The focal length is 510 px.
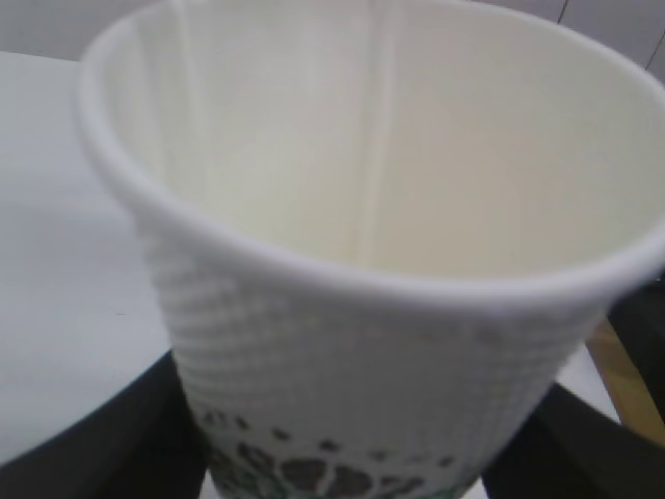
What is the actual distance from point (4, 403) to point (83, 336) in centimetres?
3.9

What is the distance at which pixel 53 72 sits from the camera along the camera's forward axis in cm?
38.8

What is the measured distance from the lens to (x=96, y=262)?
0.255 m

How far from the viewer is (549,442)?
0.070 metres

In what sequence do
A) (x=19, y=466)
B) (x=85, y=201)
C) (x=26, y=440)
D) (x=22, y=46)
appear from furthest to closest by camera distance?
(x=22, y=46) → (x=85, y=201) → (x=26, y=440) → (x=19, y=466)

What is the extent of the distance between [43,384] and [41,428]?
0.020 metres

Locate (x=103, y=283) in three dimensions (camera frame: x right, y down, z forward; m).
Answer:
(-0.112, 0.023, 0.247)

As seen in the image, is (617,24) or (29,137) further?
(617,24)

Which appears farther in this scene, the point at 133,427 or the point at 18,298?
the point at 18,298

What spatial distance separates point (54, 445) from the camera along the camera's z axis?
0.218 ft

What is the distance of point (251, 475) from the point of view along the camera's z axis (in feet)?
0.254

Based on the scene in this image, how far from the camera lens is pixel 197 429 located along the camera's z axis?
85 millimetres

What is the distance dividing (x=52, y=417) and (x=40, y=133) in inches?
8.06

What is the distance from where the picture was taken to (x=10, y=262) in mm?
244

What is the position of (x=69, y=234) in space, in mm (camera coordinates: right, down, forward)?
(-138, -1, 266)

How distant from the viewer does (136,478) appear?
0.069m

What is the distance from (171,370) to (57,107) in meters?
0.334

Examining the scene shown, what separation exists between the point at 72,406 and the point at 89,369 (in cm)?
1.8

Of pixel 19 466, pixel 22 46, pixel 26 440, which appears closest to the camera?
pixel 19 466

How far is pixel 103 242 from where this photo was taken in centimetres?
26.7

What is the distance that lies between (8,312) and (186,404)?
7.16 inches

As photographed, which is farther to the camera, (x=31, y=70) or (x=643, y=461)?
(x=31, y=70)

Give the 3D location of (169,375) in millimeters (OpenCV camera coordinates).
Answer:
(-27, 22, 82)
